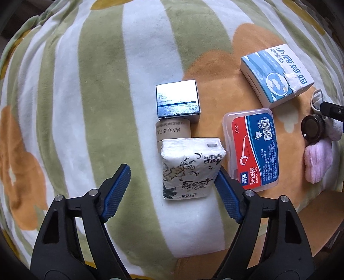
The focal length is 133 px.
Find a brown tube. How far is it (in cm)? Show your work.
Position in the image: (173, 131)
Edges: (156, 136), (190, 132)
Apparent span = √((190 − 156)² + (136 − 132)²) = 34 px
Real span ≈ 3.2 cm
Depth = focal length × real span ÷ apparent span = 133 × 3.2 ÷ 34 = 12.5 cm
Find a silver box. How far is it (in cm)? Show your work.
Position in the image: (178, 101)
Edges: (156, 105), (198, 100)
Apparent span = √((198 − 156)² + (105 − 100)²) = 42 px
Real span ≈ 3.9 cm
Depth = focal length × real span ÷ apparent span = 133 × 3.9 ÷ 42 = 12.3 cm
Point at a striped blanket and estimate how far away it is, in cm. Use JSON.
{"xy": [103, 86], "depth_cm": 15.3}
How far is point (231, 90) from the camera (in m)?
0.142
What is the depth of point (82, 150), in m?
0.150
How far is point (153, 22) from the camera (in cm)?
14.9
